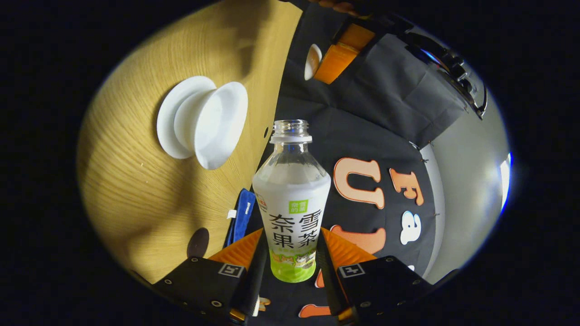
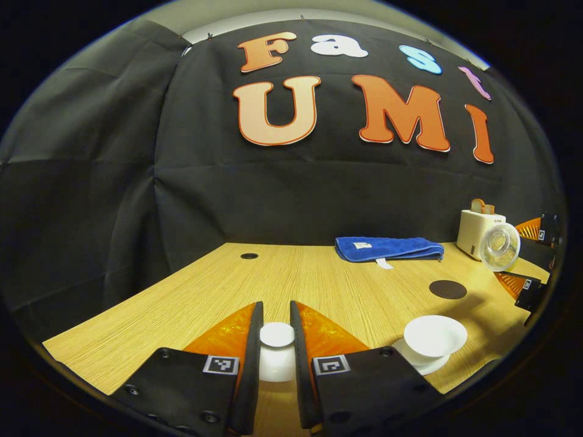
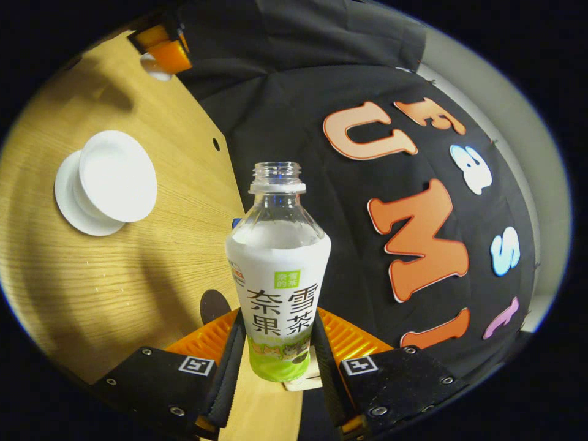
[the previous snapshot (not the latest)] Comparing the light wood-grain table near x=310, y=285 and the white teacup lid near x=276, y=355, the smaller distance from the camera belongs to the white teacup lid.
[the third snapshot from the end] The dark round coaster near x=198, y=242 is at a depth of 19.0 centimetres.
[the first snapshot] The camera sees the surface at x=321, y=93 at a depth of 77.2 centimetres.
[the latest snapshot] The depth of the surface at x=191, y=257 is 25.5 centimetres.
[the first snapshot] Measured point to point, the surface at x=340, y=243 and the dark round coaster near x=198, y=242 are 24.4 centimetres apart.
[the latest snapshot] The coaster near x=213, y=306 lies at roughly 24.8 centimetres from the camera.
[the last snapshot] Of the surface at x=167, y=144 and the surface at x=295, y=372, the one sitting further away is the surface at x=167, y=144.
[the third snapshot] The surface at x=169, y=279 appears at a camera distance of 18.8 centimetres.
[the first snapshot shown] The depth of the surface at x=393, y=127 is 85.3 centimetres.
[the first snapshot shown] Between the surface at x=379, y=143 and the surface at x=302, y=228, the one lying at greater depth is the surface at x=379, y=143.
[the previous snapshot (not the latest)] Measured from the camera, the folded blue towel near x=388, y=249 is 57.0 centimetres away.
